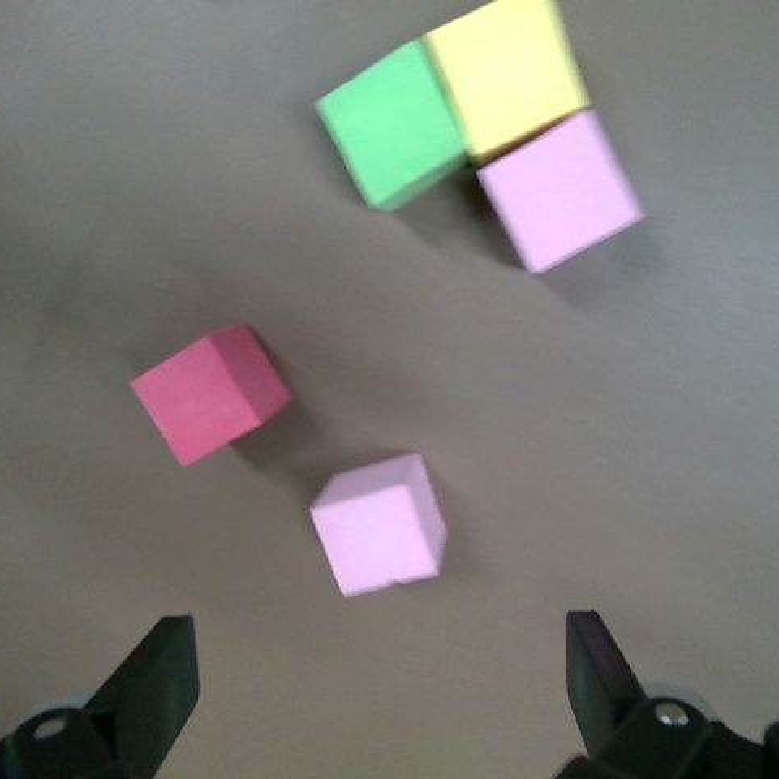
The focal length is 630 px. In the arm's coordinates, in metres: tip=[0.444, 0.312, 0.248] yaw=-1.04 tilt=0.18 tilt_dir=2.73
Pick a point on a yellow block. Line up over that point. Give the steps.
Yellow block: pixel (505, 60)
Where the gripper would land: (458, 399)
Gap right in the picture ~ 0.028 m
Gap up in the picture ~ 0.186 m
Picture right, in the arm's axes = (cos(yaw), sin(yaw)) = (cos(-1.04), sin(-1.04)) = (0.506, -0.862)
Picture up, in the arm's axes = (-sin(yaw), cos(yaw)) = (0.862, 0.506)
Move = gap right * picture right + gap up * picture up = 0.028 * (0.506, -0.862) + 0.186 * (0.862, 0.506) = (0.174, 0.070) m
New position = tip + move = (0.444, 0.312) + (0.174, 0.070) = (0.618, 0.382) m
Distance to move = sqrt(0.174**2 + 0.070**2) = 0.188 m
Lined up already (within 0.02 m)? 0.188 >= 0.02, so no
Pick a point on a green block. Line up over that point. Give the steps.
Green block: pixel (390, 120)
Where the gripper would land: (458, 399)
Gap right in the picture ~ -0.030 m
Gap up in the picture ~ 0.160 m
Picture right, in the arm's axes = (cos(yaw), sin(yaw)) = (cos(-1.04), sin(-1.04)) = (0.506, -0.862)
Picture up, in the arm's axes = (-sin(yaw), cos(yaw)) = (0.862, 0.506)
Move = gap right * picture right + gap up * picture up = -0.030 * (0.506, -0.862) + 0.160 * (0.862, 0.506) = (0.123, 0.107) m
New position = tip + move = (0.444, 0.312) + (0.123, 0.107) = (0.567, 0.419) m
Distance to move = sqrt(0.123**2 + 0.107**2) = 0.163 m
Lined up already (within 0.02 m)? 0.163 >= 0.02, so no
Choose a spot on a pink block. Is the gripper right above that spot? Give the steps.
Pink block: pixel (219, 388)
Where the gripper would land: (458, 399)
Gap right in the picture ~ -0.131 m
Gap up in the picture ~ 0.019 m
Picture right, in the arm's axes = (cos(yaw), sin(yaw)) = (cos(-1.04), sin(-1.04)) = (0.506, -0.862)
Picture up, in the arm's axes = (-sin(yaw), cos(yaw)) = (0.862, 0.506)
Move = gap right * picture right + gap up * picture up = -0.131 * (0.506, -0.862) + 0.019 * (0.862, 0.506) = (-0.050, 0.123) m
New position = tip + move = (0.444, 0.312) + (-0.050, 0.123) = (0.394, 0.435) m
Distance to move = sqrt((-0.050)**2 + 0.123**2) = 0.133 m
Lined up (within 0.02 m)? 0.133 >= 0.02, so no
